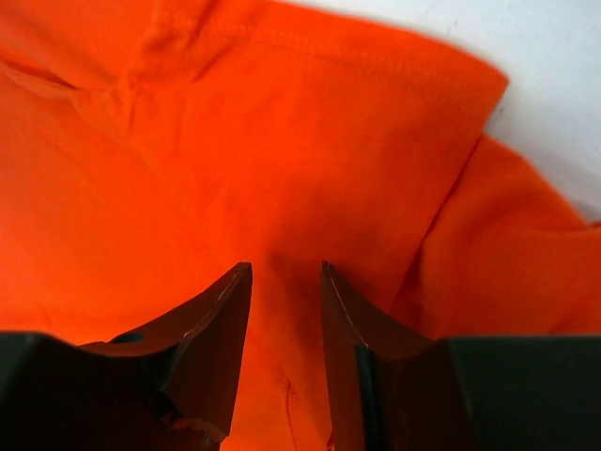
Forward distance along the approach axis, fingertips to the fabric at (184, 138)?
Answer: The remaining forward travel before the fingers are even with the fabric is 65 mm.
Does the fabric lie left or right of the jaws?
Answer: In this image, the fabric sits on the gripper's left.
